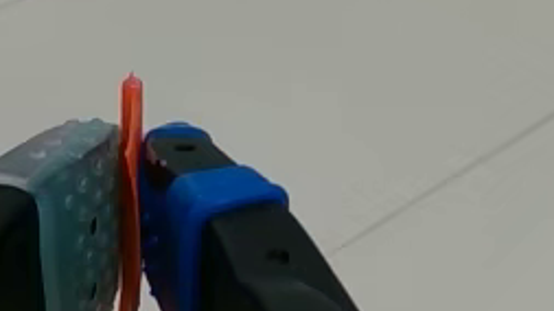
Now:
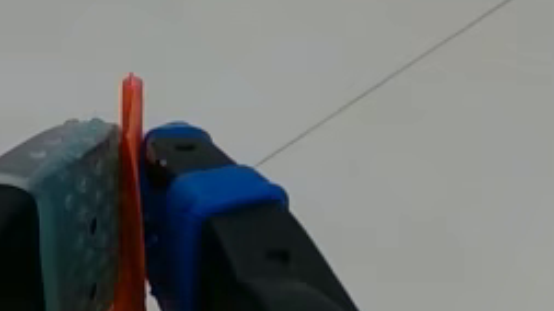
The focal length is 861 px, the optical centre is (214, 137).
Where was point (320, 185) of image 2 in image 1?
out of view
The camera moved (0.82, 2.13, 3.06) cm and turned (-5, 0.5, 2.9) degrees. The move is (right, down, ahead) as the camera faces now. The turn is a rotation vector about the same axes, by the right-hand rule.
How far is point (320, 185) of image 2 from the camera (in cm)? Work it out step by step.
Same point in image 1: out of view, so can't triangulate
Depth by eye ≈ 33.9 cm
